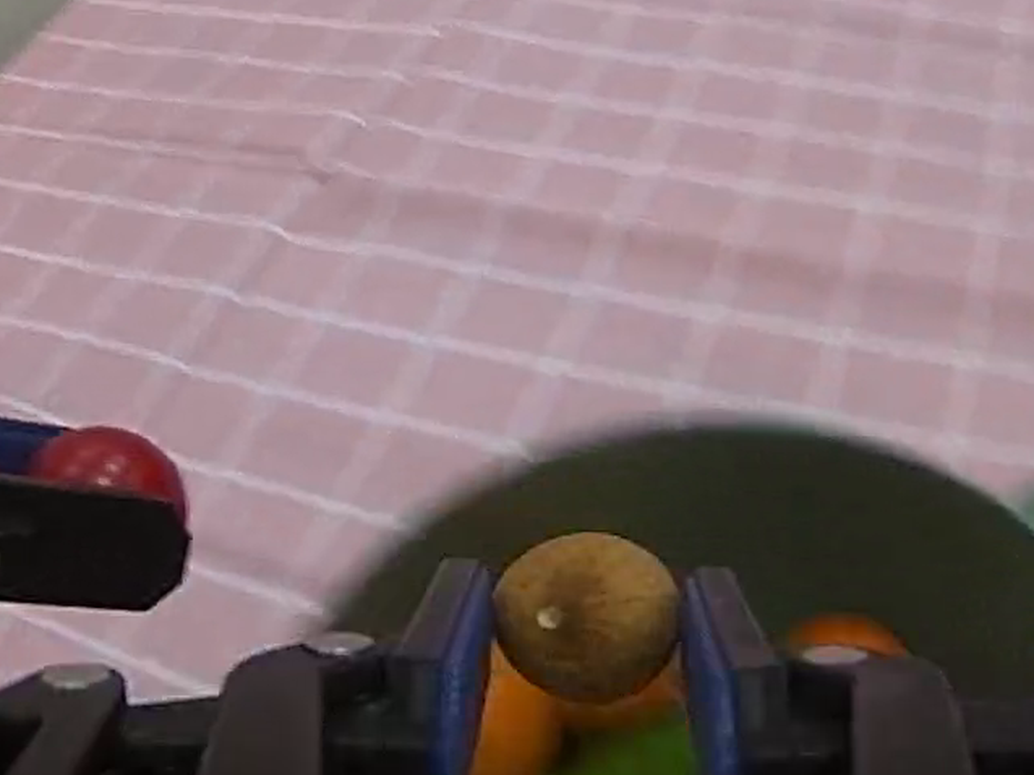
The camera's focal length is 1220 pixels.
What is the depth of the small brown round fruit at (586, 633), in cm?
15.2
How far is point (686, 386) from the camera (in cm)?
41.5
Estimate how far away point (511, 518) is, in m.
0.293
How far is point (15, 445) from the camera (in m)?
0.184
